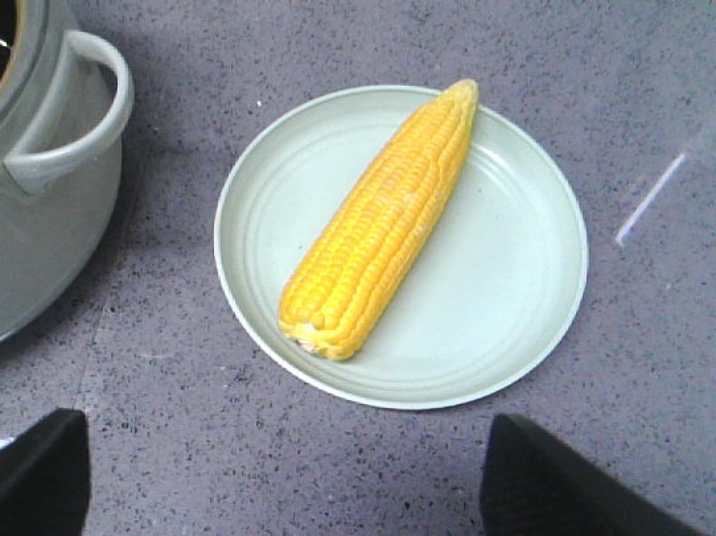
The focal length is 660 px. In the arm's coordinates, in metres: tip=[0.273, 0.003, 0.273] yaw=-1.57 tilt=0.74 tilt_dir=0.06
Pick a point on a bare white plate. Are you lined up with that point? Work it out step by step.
Bare white plate: pixel (488, 300)
Going straight down, the gripper lands at: (304, 517)
Offset right in the picture: about 0.097 m
Offset up in the picture: about 0.111 m
Picture right, in the arm's axes = (cos(yaw), sin(yaw)) = (cos(-1.57), sin(-1.57)) = (0.001, -1.000)
Picture up, in the arm's axes = (-sin(yaw), cos(yaw)) = (1.000, 0.001)
Move = offset right * picture right + offset up * picture up = 0.097 * (0.001, -1.000) + 0.111 * (1.000, 0.001) = (0.111, -0.097) m
Goal = tip + move = (0.273, 0.003) + (0.111, -0.097) = (0.384, -0.094) m
Length of the move = sqrt(0.111^2 + (-0.097)^2) = 0.147 m
Lined up (within 0.02 m)? 0.147 >= 0.02, so no
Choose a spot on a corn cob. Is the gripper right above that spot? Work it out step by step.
Corn cob: pixel (336, 297)
Going straight down, the gripper lands at: (304, 517)
Offset right in the picture: about 0.015 m
Offset up in the picture: about 0.096 m
Picture right, in the arm's axes = (cos(yaw), sin(yaw)) = (cos(-1.57), sin(-1.57)) = (0.001, -1.000)
Picture up, in the arm's axes = (-sin(yaw), cos(yaw)) = (1.000, 0.001)
Move = offset right * picture right + offset up * picture up = 0.015 * (0.001, -1.000) + 0.096 * (1.000, 0.001) = (0.096, -0.015) m
Goal = tip + move = (0.273, 0.003) + (0.096, -0.015) = (0.369, -0.012) m
Length of the move = sqrt(0.096^2 + (-0.015)^2) = 0.097 m
Lined up (within 0.02 m)? 0.097 >= 0.02, so no
